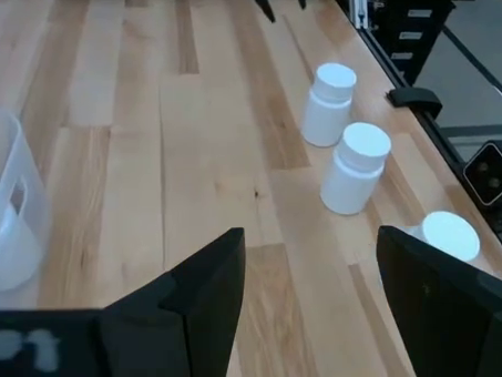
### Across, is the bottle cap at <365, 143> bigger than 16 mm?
yes

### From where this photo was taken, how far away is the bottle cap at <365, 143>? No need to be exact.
roughly 10 in

